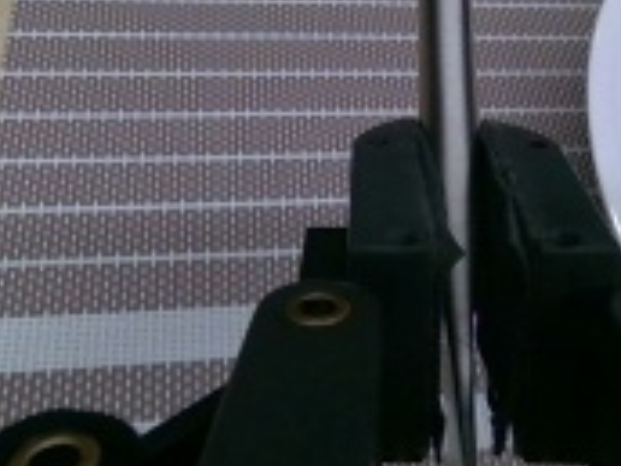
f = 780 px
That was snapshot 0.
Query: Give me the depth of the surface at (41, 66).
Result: About 19.5 cm.
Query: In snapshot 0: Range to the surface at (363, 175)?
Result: About 9.2 cm.
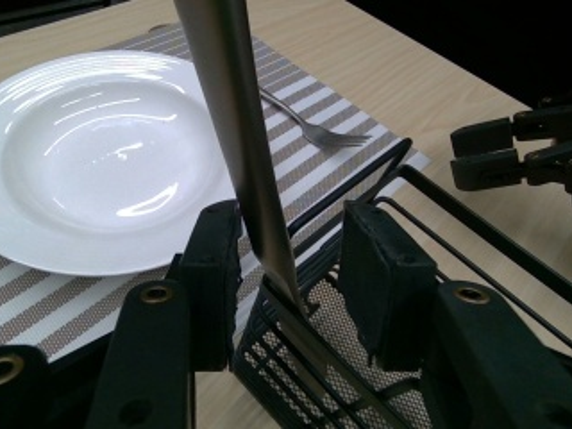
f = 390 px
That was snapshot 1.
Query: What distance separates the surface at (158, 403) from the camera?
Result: About 4.9 cm.
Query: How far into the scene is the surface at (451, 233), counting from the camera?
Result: About 31.6 cm.
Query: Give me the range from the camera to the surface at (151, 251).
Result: About 21.9 cm.
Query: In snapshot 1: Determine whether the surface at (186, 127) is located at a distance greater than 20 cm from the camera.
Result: Yes.
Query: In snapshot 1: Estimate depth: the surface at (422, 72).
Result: About 45.0 cm.
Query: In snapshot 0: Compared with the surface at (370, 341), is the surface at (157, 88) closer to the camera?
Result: No.
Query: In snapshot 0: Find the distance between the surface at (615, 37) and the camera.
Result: About 16.9 cm.
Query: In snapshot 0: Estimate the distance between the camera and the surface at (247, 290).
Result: About 17.1 cm.
